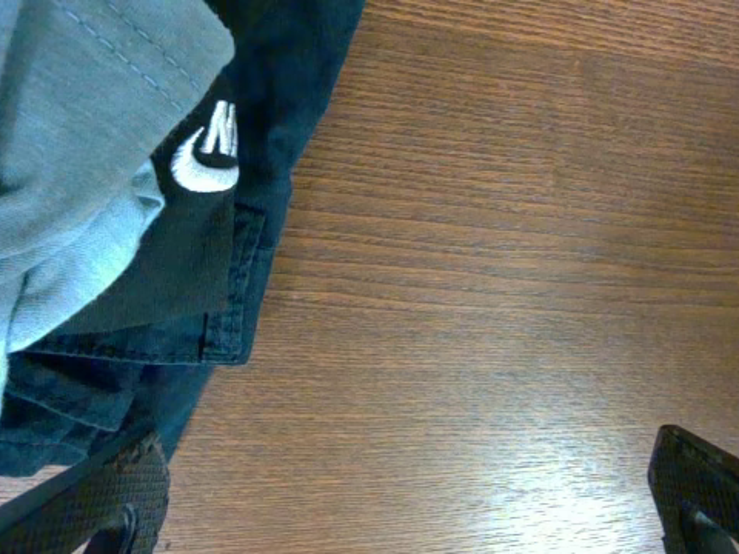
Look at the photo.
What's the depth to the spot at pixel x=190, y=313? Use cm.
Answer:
around 14.9 cm
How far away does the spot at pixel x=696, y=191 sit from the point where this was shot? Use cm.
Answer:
around 20.0 cm
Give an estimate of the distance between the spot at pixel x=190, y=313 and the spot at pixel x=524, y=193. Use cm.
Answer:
around 12.8 cm
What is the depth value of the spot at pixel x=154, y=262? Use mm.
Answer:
around 137 mm
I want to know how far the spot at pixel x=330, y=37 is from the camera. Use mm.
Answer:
around 145 mm
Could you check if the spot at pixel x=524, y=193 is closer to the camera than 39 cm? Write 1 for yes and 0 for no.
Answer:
1
